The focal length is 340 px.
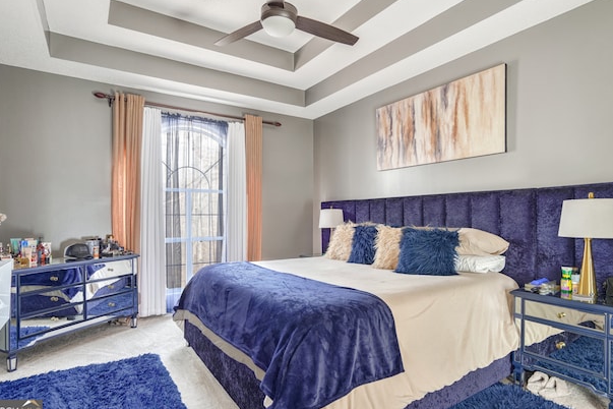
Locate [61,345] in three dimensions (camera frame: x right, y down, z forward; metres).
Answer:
(-2.24, 1.29, 3.08)

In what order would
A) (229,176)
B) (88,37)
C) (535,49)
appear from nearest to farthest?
(535,49) < (88,37) < (229,176)

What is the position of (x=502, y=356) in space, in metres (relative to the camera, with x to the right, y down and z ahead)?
(1.34, 1.04, 2.34)

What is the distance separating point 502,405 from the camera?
2115 mm

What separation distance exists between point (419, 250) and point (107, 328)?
3.22m

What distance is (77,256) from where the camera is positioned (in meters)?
3.19

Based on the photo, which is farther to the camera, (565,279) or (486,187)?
(486,187)

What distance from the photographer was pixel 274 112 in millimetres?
4958

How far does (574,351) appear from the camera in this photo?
228 cm

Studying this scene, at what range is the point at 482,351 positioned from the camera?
2227 mm

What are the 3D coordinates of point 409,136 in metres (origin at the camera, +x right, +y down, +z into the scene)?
(1.12, -0.74, 3.71)

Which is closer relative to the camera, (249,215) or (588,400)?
(588,400)

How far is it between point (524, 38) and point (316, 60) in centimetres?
195

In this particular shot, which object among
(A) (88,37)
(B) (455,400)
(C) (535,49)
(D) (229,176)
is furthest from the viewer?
(D) (229,176)

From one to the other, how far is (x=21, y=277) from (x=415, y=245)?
3.21 meters

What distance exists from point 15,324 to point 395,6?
155 inches

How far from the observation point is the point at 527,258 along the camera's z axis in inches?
105

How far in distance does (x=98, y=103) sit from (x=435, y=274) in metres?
3.86

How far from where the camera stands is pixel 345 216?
4.53m

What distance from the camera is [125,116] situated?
381cm

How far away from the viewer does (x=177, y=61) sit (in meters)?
3.75

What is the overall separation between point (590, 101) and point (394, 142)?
5.82 ft

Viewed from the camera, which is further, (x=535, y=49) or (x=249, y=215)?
(x=249, y=215)
